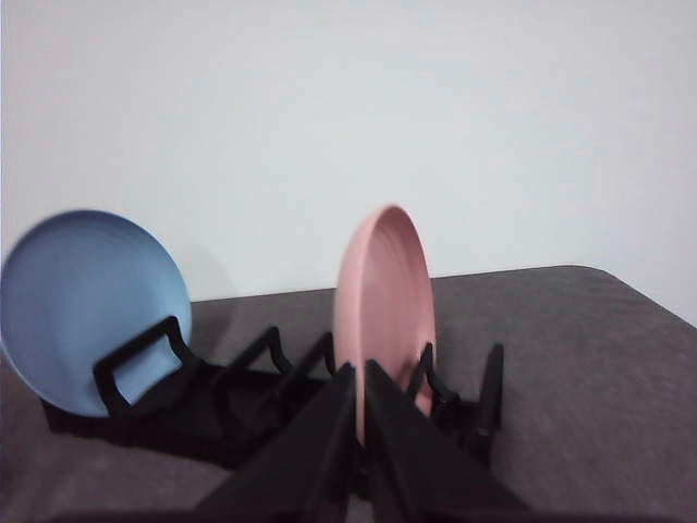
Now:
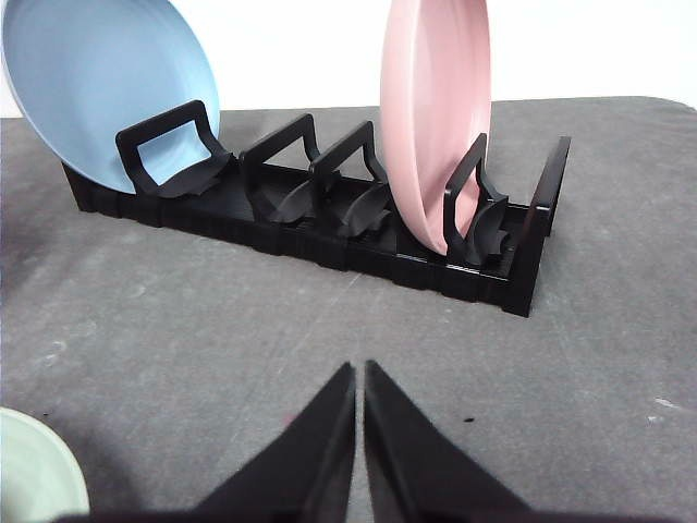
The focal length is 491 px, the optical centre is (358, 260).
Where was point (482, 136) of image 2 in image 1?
[429, 346]
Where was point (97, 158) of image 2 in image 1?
[72, 385]
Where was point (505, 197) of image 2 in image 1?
[456, 395]
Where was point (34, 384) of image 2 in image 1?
out of view
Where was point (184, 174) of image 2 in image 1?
[155, 389]
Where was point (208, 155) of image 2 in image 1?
[179, 362]
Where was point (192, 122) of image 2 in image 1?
[164, 335]
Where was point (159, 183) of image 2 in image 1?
[131, 403]
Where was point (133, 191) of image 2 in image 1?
[106, 413]
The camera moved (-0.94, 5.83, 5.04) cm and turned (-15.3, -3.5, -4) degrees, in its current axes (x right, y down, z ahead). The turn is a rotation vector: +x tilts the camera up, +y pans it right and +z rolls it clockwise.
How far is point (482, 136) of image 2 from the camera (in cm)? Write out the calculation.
In image 1: (429, 346)
Lens distortion: small
Without the rotation = (429, 346) rotated by (15.3, 3.5, 4) degrees = (457, 220)
Shift in y = 220 - 136 = 84 px
Pixels from centre = 220 - 260 = -40 px
Depth = (focal length × move down - pixels from centre × move ahead) / shift = (491 × 5.83 - (-40) × 5.04) / 84 = (2862.53 - (-201.6)) / 84 = 3064.13 / 84 = 36.5 cm
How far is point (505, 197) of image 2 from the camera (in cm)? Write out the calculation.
In image 1: (456, 395)
Lens distortion: small
Without the rotation = (456, 395) rotated by (15.3, 3.5, 4) degrees = (478, 269)
Shift in y = 269 - 197 = 72 px
Pixels from centre = 269 - 260 = 9 px
Depth = (focal length × move down - pixels from centre × move ahead) / shift = (491 × 5.83 - 9 × 5.04) / 72 = (2862.53 - 45.36) / 72 = 2817.17 / 72 = 39.1 cm
